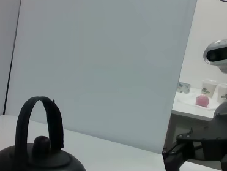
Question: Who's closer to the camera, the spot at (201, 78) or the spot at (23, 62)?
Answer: spot at (23, 62)

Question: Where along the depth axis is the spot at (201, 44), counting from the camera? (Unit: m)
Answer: 2.43

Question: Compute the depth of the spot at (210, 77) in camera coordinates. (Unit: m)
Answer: 2.42

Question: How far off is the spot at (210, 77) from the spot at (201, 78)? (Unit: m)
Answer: 0.05

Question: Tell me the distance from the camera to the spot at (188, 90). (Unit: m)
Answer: 2.33

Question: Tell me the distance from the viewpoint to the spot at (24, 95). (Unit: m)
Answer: 0.90

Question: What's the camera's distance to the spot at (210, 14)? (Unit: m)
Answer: 2.40

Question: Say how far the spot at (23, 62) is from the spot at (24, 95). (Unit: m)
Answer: 0.08

